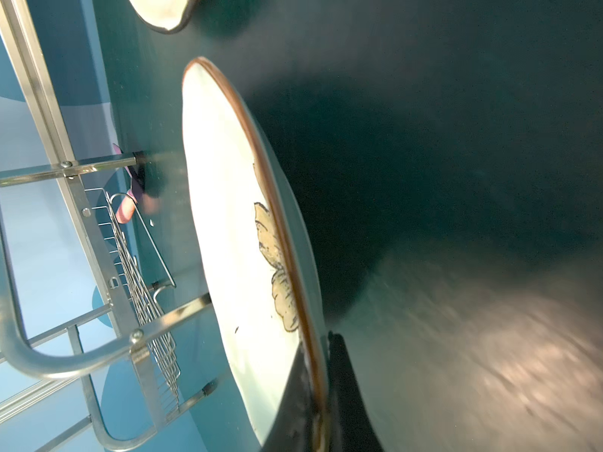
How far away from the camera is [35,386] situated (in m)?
0.765

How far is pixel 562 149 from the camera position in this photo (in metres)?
0.061

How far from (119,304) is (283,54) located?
248 millimetres

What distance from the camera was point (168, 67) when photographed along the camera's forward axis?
212mm

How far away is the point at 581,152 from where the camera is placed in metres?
0.059

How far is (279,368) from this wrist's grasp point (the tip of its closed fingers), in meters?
0.065

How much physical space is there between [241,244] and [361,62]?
0.122 meters

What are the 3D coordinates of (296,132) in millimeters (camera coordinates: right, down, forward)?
(-2, -45, 127)

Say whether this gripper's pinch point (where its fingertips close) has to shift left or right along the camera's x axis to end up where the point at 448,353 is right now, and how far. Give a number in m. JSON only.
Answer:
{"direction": "right", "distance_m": 0.057}

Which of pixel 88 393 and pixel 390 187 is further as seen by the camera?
pixel 88 393

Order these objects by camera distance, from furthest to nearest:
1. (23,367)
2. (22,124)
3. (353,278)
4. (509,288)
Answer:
(22,124), (23,367), (353,278), (509,288)

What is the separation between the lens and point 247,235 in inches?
6.22

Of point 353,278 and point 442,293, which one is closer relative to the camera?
point 442,293

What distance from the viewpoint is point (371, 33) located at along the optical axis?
8.6 cm

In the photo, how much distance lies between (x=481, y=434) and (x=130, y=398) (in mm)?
1022

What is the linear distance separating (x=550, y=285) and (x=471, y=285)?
0.069 ft

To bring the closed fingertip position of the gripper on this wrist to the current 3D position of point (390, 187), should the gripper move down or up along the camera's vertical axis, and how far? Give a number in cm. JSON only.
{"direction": "up", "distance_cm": 5.8}

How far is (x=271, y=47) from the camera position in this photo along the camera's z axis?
121 millimetres

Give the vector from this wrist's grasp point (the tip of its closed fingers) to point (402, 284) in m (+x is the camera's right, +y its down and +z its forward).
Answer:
(0.041, -0.020, 0.012)

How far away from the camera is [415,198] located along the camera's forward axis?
0.093m

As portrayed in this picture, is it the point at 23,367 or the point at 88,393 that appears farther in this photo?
the point at 88,393

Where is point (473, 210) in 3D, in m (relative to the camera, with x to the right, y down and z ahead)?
(0.056, -0.005, 0.081)

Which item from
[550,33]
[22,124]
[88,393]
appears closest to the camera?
[550,33]

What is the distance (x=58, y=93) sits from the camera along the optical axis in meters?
0.369

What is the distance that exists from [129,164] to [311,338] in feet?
1.237

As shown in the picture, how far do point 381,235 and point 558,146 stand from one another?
0.062 meters

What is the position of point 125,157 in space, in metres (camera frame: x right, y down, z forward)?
(-0.231, -0.086, 0.339)
